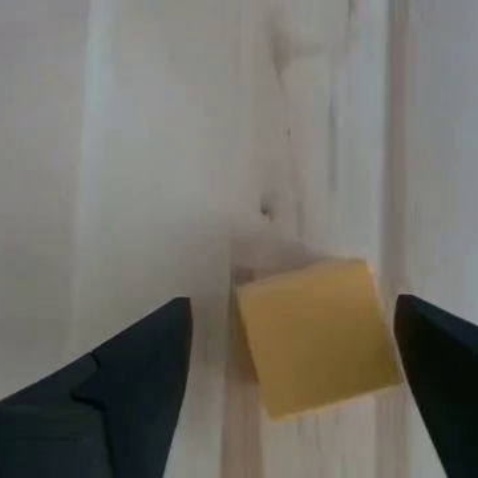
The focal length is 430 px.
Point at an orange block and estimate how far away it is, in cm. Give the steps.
Position in the image: (319, 336)
Opposite edges: (299, 271), (336, 402)
Size in the image = √((336 − 299)² + (402 − 271)²) = 136 px
Physical size ≈ 3.0 cm
Distance = focal length × physical size / size in the image = 430 × 3.0 / 136 = 9.5 cm
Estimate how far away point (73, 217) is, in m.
0.12
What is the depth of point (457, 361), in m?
0.08
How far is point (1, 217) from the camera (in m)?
0.12
